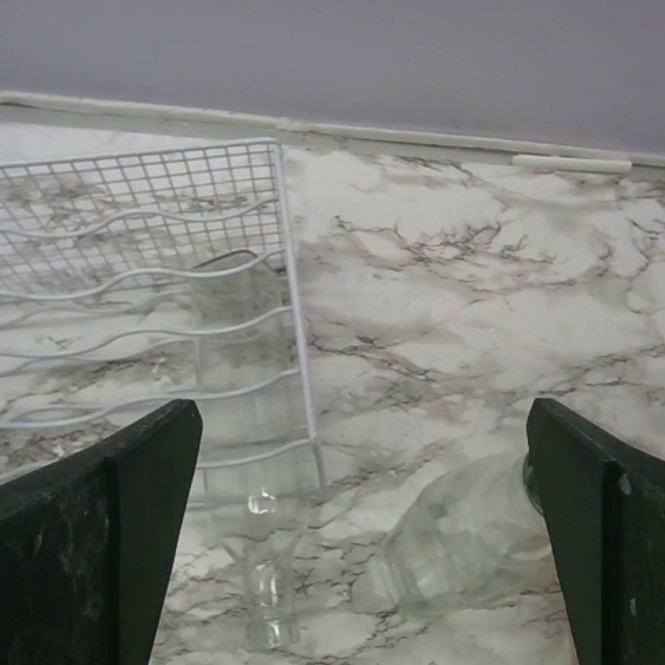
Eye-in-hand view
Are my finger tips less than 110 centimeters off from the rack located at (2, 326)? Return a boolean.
true
